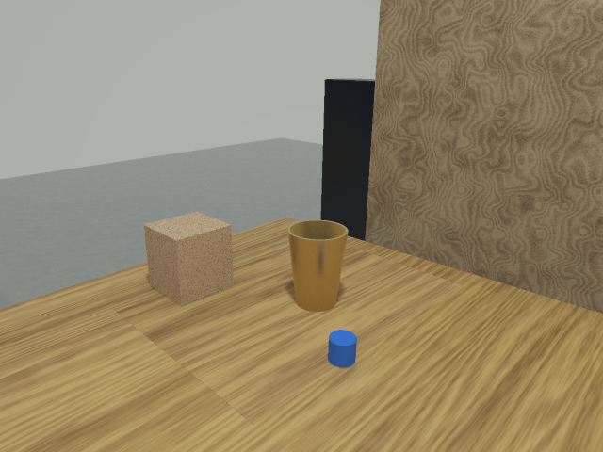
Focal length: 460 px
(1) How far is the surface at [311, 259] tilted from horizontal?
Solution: 83 degrees.
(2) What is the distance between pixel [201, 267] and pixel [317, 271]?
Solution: 5.8 inches.
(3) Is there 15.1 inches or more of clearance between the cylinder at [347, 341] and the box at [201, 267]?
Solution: No.
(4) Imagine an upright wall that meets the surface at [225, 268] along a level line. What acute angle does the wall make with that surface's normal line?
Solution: 90 degrees.
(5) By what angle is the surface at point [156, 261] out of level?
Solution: 90 degrees.
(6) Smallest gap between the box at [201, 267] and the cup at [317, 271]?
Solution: 3.1 inches.
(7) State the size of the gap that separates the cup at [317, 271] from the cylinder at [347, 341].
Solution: 3.1 inches.
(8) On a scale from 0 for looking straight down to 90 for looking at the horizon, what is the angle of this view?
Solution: 71 degrees.
